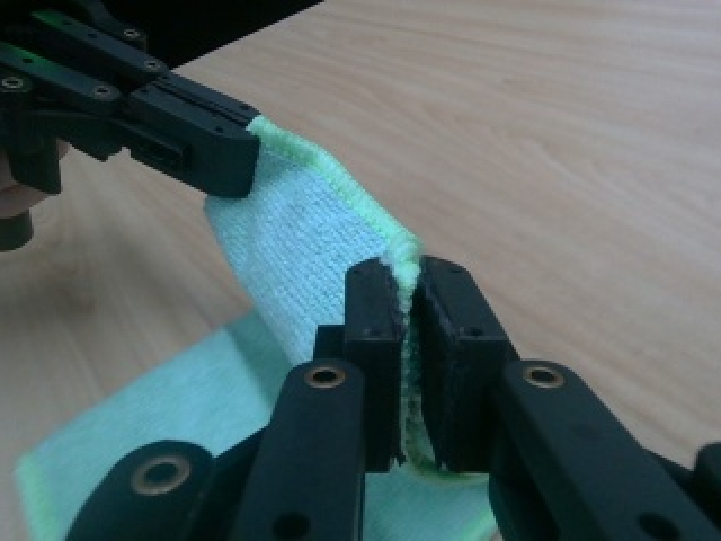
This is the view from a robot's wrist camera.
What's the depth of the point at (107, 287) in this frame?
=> 25.7 centimeters
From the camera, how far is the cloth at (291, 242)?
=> 13.6 centimeters
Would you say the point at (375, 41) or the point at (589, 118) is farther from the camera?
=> the point at (375, 41)
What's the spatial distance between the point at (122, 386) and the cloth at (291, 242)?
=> 12.1 centimeters
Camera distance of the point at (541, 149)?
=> 26.4 centimeters
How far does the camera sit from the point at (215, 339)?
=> 21.2 centimeters
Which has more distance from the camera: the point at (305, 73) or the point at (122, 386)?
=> the point at (305, 73)
